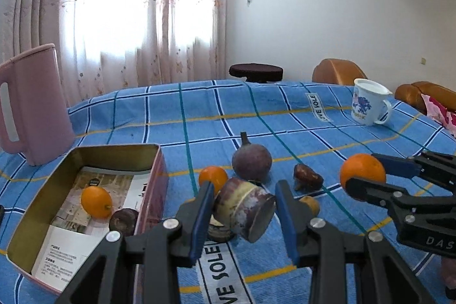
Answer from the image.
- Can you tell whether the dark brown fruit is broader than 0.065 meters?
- no
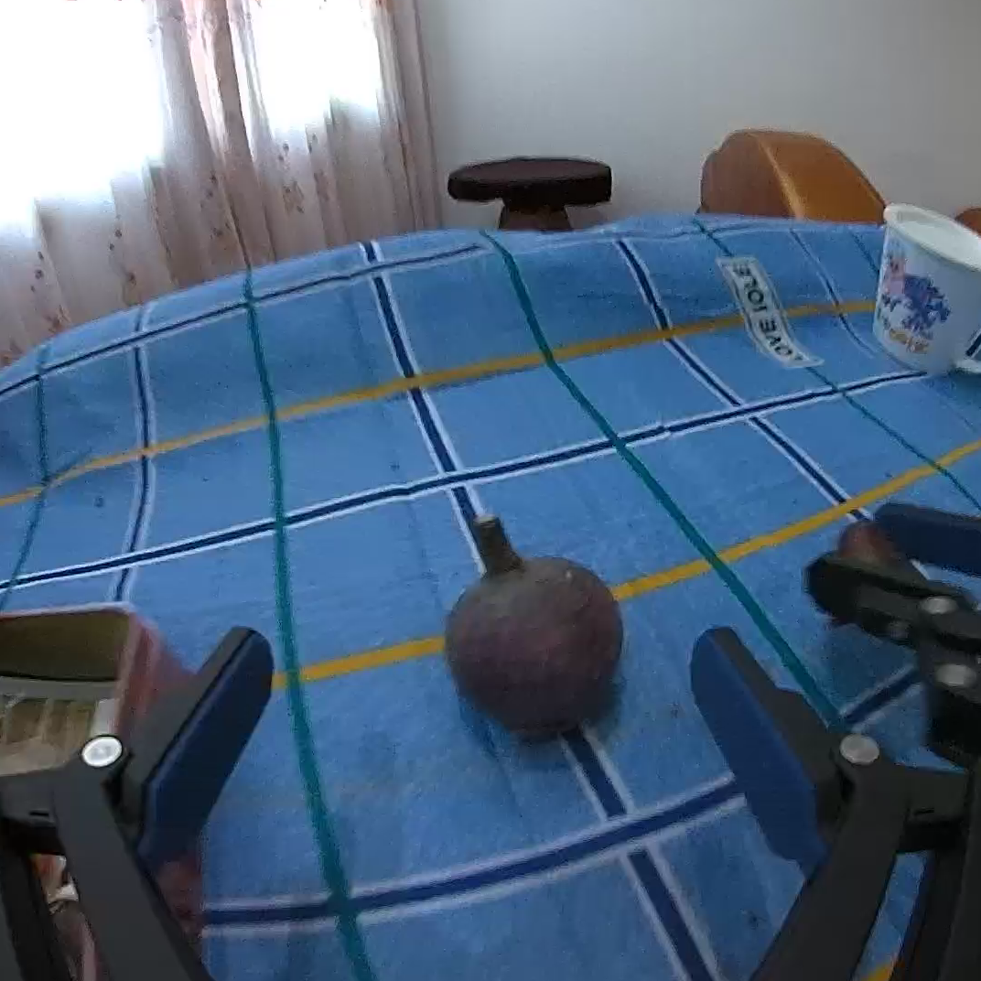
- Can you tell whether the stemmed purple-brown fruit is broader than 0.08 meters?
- no
